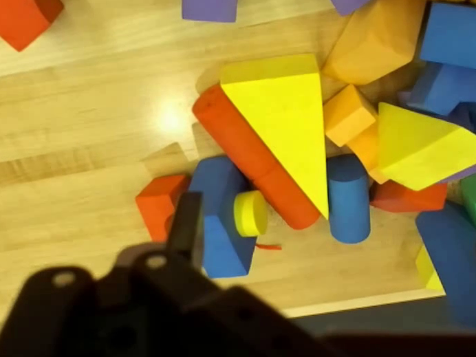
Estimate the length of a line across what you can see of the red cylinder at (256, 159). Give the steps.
True size ≈ 3.1 cm
Endpoints: (241, 171), (269, 149)
Size in pixels = √((269 − 241)² + (171 − 149)²) = 36 px
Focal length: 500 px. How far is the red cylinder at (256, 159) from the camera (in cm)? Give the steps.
Depth = focal length × true size / size in pixels = 500 × 3.1 / 36 = 43.1 cm
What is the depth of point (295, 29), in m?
0.39
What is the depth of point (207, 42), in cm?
39.6
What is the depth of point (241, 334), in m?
0.08
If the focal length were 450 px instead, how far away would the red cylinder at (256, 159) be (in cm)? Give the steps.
Depth = focal length × true size / size in pixels = 450 × 3.1 / 36 = 38.8 cm
